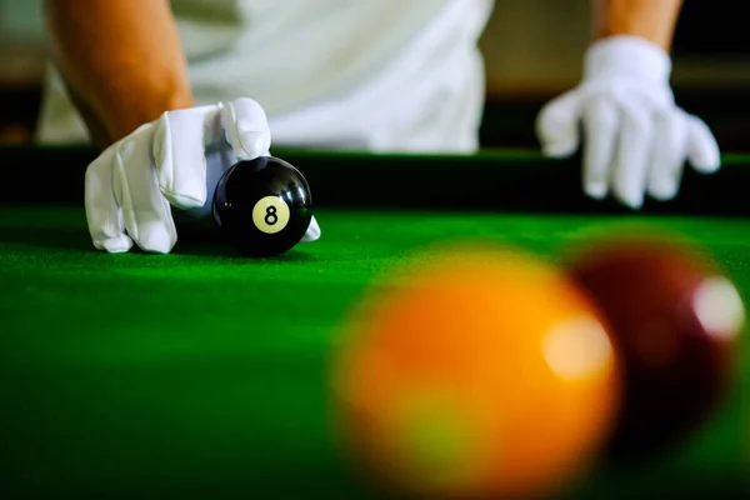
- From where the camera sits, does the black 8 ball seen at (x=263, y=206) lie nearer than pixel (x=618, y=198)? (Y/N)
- Y
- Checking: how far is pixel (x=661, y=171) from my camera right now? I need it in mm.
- 1119 mm
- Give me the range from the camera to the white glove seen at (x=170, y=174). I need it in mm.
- 884 mm
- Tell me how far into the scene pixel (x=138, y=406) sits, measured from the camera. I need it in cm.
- 59.2 cm
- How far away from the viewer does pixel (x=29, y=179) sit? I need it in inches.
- 44.8 in
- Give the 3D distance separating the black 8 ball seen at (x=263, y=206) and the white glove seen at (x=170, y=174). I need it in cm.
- 7.3 cm
